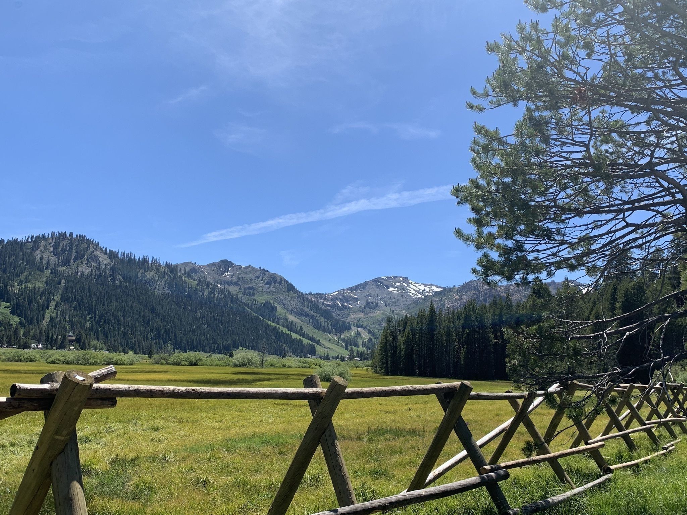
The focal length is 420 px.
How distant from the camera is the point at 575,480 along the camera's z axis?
8.01m

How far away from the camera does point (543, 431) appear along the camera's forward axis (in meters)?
17.2

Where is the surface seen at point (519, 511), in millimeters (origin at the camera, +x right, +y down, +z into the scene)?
(2364, 3416, 5668)

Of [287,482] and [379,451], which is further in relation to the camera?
[379,451]

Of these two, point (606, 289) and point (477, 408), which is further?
point (477, 408)

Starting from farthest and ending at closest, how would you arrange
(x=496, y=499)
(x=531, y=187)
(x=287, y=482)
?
(x=531, y=187) → (x=496, y=499) → (x=287, y=482)

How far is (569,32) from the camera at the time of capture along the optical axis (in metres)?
7.07

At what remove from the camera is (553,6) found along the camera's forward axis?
7195 millimetres

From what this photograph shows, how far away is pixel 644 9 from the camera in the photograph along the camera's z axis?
21.0 feet

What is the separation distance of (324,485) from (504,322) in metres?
73.7

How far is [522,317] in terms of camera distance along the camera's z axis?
332 inches

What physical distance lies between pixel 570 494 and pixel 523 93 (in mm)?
6669

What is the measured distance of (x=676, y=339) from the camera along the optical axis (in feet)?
31.7

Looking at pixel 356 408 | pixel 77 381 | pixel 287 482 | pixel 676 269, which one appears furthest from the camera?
pixel 356 408

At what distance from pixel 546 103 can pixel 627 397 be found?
8268 millimetres

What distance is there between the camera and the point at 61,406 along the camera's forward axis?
3336 millimetres

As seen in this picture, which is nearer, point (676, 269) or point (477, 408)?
point (676, 269)

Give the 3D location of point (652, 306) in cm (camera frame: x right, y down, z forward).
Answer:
(550, 87, 748)

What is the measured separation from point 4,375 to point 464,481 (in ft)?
204

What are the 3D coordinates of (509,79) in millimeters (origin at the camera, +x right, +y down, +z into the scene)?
(2979, -3183, 7547)

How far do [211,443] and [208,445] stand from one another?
58cm

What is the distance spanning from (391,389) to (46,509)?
620 cm

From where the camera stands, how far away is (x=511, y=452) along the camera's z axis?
43.1 feet
